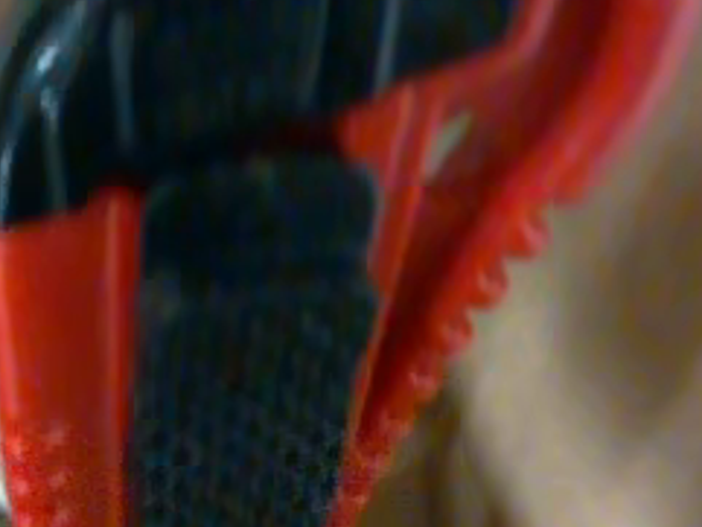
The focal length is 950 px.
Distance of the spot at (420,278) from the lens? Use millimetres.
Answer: 67 mm
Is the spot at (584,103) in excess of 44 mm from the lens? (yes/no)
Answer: Yes
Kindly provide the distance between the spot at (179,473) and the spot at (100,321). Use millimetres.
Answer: 13 mm
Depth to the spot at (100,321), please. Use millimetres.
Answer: 56 mm
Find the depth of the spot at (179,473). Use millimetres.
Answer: 63 mm
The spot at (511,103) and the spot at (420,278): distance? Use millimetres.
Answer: 13 mm
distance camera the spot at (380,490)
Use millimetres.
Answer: 175 mm
